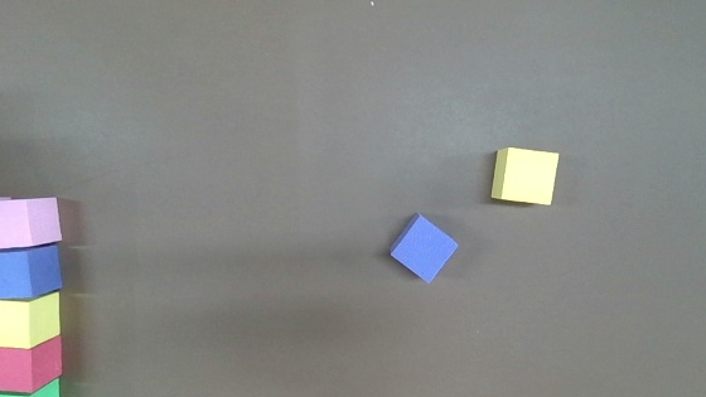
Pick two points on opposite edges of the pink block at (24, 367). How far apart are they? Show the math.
Physical size ≈ 5.7 cm
Edge pixels: (22, 349), (28, 392)
Size in the image = √((28 - 22)² + (392 - 349)²) = 43 px
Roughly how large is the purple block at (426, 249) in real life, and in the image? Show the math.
Physical size ≈ 6.4 cm
Edge pixels: (402, 232), (445, 264)
Size in the image = √((445 - 402)² + (264 - 232)²) = 54 px
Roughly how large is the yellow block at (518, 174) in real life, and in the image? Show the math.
Physical size ≈ 7.0 cm
Edge pixels: (495, 172), (554, 179)
Size in the image = √((554 - 495)² + (179 - 172)²) = 59 px
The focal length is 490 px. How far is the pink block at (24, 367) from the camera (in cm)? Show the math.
Distance = focal length · physical size / size in the image = 490 · 5.7 / 43 = 65.0 cm
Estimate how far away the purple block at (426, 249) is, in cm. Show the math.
Distance = focal length · physical size / size in the image = 490 · 6.4 / 54 = 58.1 cm
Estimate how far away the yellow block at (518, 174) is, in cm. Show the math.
Distance = focal length · physical size / size in the image = 490 · 7.0 / 59 = 58.1 cm
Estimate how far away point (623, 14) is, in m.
0.607
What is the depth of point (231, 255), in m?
0.663
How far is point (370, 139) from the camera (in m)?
0.637
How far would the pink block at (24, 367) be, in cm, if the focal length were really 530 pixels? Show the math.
Distance = focal length · physical size / size in the image = 530 · 5.7 / 43 = 70.3 cm
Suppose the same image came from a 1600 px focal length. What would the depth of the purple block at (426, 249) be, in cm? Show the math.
Distance = focal length · physical size / size in the image = 1600 · 6.4 / 54 = 189.6 cm
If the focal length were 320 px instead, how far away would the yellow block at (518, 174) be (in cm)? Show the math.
Distance = focal length · physical size / size in the image = 320 · 7.0 / 59 = 38.0 cm
